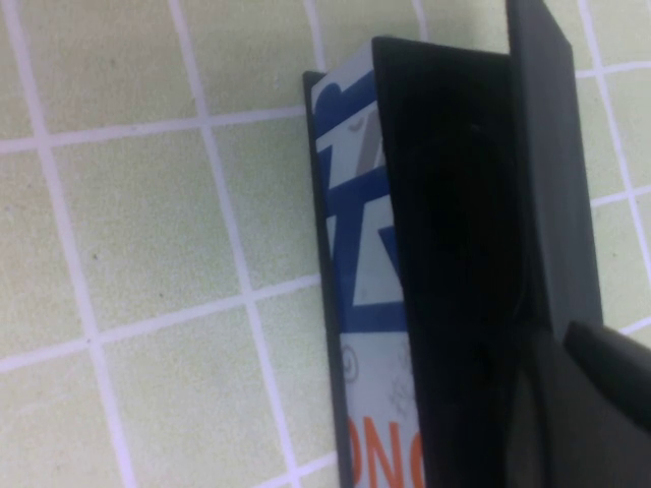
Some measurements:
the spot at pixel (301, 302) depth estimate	17.3 cm
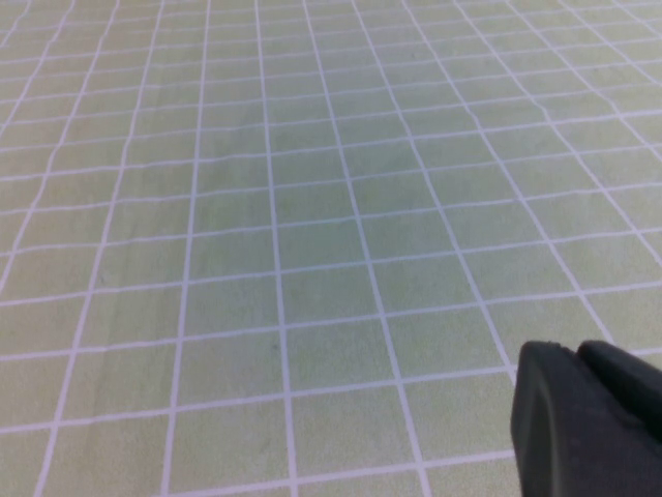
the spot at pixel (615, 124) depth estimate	46.1 cm
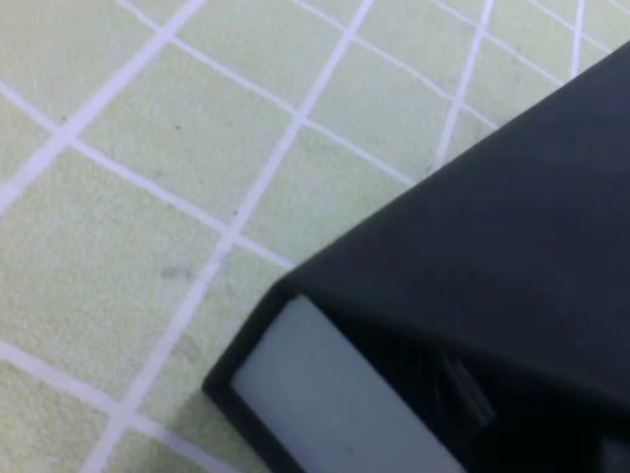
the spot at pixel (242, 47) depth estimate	19.9 cm
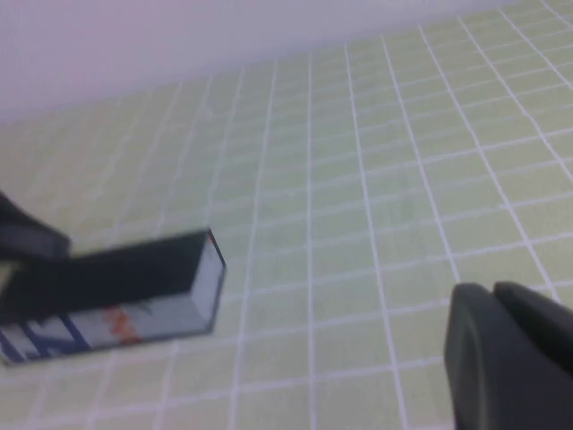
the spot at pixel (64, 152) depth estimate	69.7 cm
